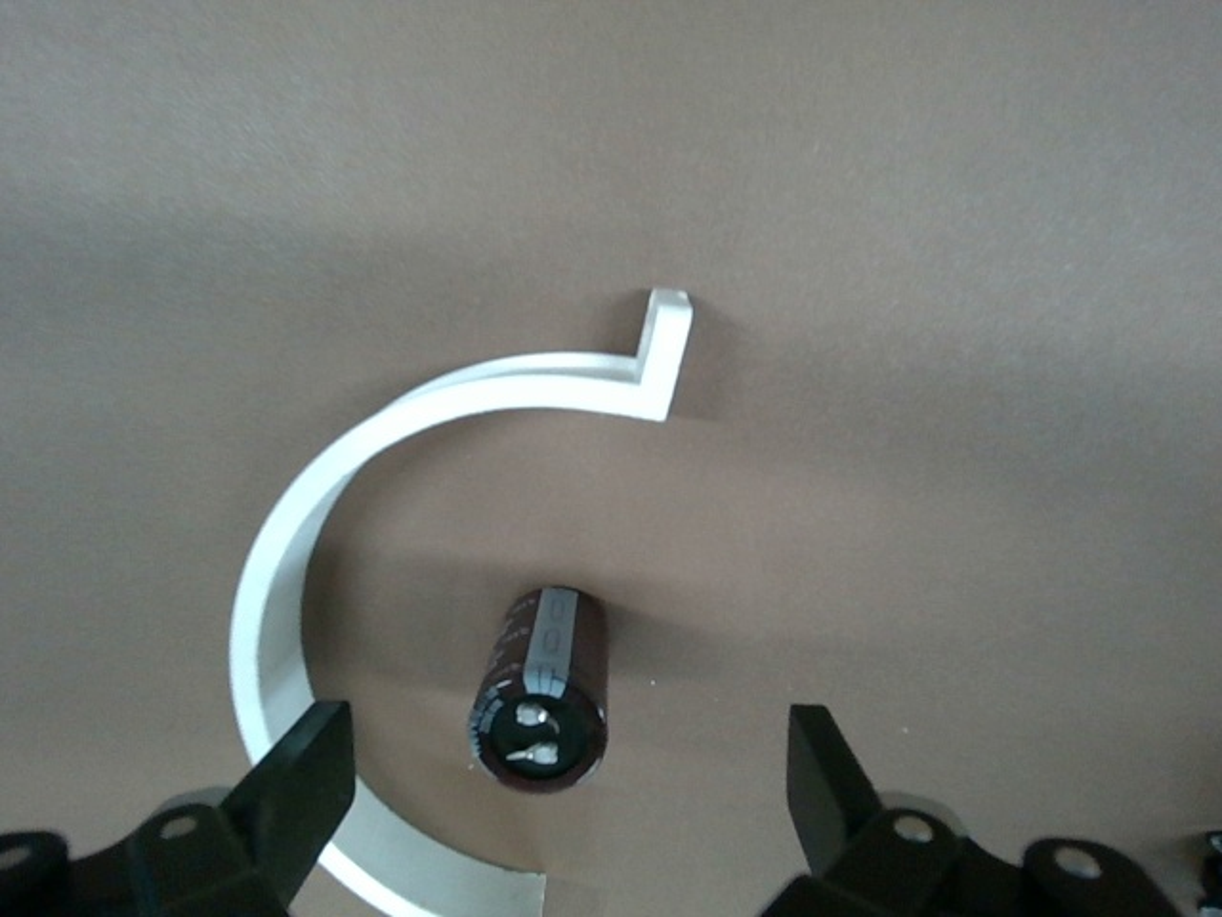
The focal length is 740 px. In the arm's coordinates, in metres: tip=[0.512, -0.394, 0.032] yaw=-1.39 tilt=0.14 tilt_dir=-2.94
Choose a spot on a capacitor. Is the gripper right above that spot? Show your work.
Capacitor: at (537, 726)
Spot straight below the gripper: (570, 746)
Offset right in the picture ≈ -0.006 m
Offset up in the picture ≈ 0.011 m
Picture right, in the arm's axes = (cos(yaw), sin(yaw)) = (cos(-1.39), sin(-1.39)) = (0.180, -0.984)
Picture up, in the arm's axes = (-sin(yaw), cos(yaw)) = (0.984, 0.180)
Move = offset right * picture right + offset up * picture up = -0.006 * (0.180, -0.984) + 0.011 * (0.984, 0.180) = (0.010, 0.008) m
New position = tip + move = (0.512, -0.394) + (0.010, 0.008) = (0.522, -0.386) m
Distance to move = sqrt(0.010^2 + 0.008^2) = 0.013 m
Lined up (within 0.02 m)? 0.013 < 0.02, so yes
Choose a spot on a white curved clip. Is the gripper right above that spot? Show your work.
White curved clip: at (384, 858)
Spot straight below the gripper: (570, 746)
Offset right in the picture ≈ -0.054 m
Offset up in the picture ≈ -0.049 m
Picture right, in the arm's axes = (cos(yaw), sin(yaw)) = (cos(-1.39), sin(-1.39)) = (0.180, -0.984)
Picture up, in the arm's axes = (-sin(yaw), cos(yaw)) = (0.984, 0.180)
Move = offset right * picture right + offset up * picture up = -0.054 * (0.180, -0.984) + (-0.049) * (0.984, 0.180) = (-0.058, 0.044) m
New position = tip + move = (0.512, -0.394) + (-0.058, 0.044) = (0.454, -0.350) m
Distance to move = sqrt((-0.058)^2 + 0.044^2) = 0.073 m
Lined up (within 0.02 m)? 0.073 >= 0.02, so no
